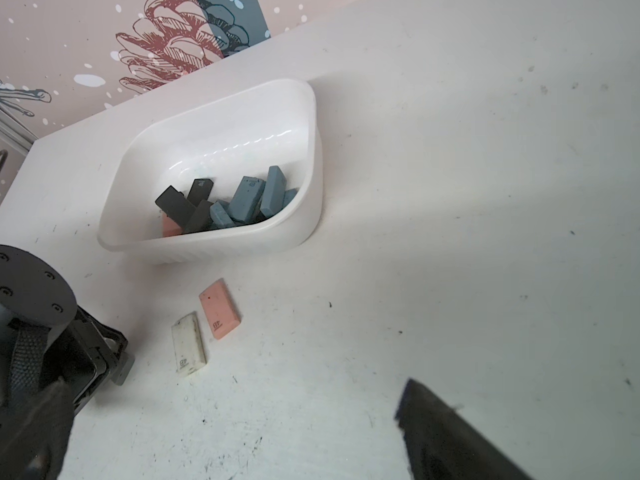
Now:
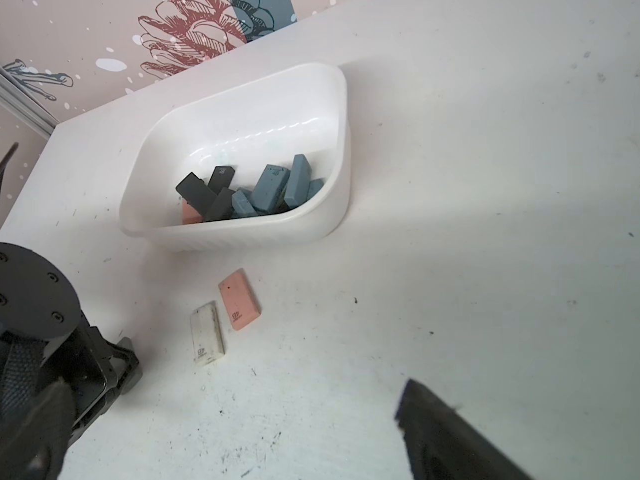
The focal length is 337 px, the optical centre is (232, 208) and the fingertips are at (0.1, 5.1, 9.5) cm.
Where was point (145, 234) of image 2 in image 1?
[126, 248]
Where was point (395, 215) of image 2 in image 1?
[365, 221]
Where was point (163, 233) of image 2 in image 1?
[143, 246]
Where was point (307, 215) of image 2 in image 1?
[282, 223]
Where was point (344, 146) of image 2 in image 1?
[315, 157]
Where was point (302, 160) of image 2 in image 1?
[276, 171]
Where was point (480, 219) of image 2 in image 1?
[442, 222]
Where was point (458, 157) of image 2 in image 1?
[421, 164]
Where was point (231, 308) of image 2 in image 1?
[212, 318]
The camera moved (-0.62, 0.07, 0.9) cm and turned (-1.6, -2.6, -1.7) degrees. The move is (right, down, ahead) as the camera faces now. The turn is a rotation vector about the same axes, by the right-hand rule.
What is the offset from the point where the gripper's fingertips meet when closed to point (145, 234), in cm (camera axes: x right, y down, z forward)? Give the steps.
Same point in image 1: (126, 248)
Lens distortion: small
Without the rotation = (126, 248) rotated by (1.6, 2.6, 1.7) degrees = (142, 235)
Shift in x = 142 - 145 = -3 px, too small to triangulate
Estimated depth: about 32.2 cm
Right of the camera: about -8.4 cm
Down from the camera: about 2.3 cm
From the fingertips = (right, down, depth) - fingertips = (-8.4, 2.3, 32.2) - (0.1, 5.1, 9.5) = (-8.5, -2.8, 22.7) cm
Between the fingers? no
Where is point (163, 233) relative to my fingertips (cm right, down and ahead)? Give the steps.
Same point in image 1: (143, 246)
Lens distortion: small
Without the rotation = (143, 246) rotated by (1.6, 2.6, 1.7) degrees = (158, 234)
Shift in x = 158 - 163 = -5 px, too small to triangulate
Estimated depth: about 30.9 cm
Right of the camera: about -6.4 cm
Down from the camera: about 2.1 cm
From the fingertips = (right, down, depth) - fingertips = (-6.4, 2.1, 30.9) - (0.1, 5.1, 9.5) = (-6.5, -3.0, 21.4) cm
Between the fingers? no
